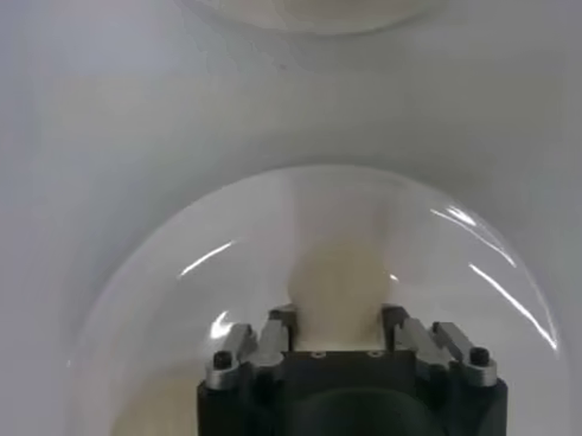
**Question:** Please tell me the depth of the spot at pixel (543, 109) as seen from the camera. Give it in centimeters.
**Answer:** ~24.3cm

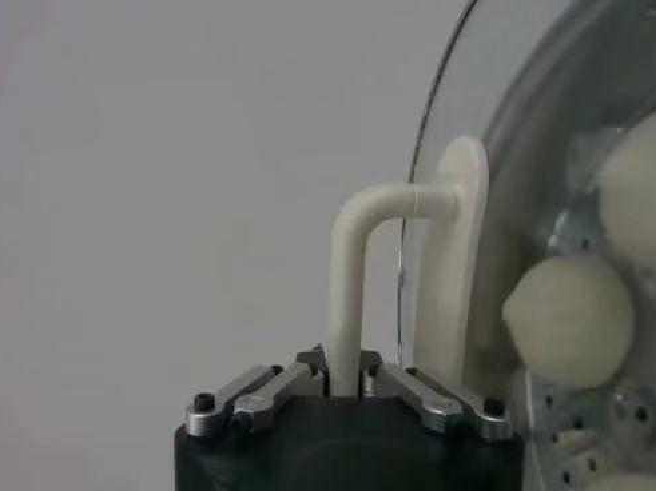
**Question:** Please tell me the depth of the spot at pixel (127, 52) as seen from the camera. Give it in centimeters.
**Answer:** ~46.4cm

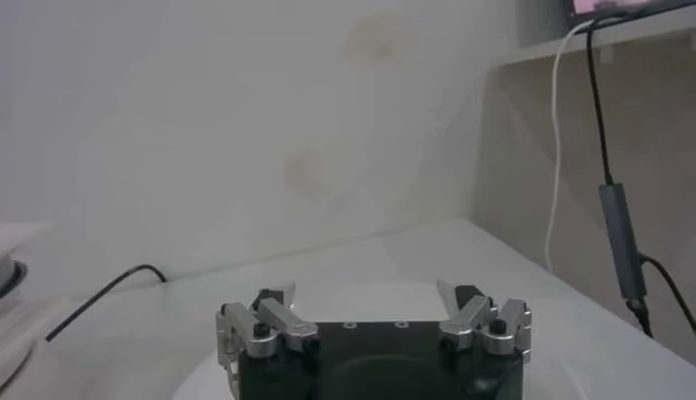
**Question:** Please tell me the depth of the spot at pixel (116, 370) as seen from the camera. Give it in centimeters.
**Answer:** ~38.1cm

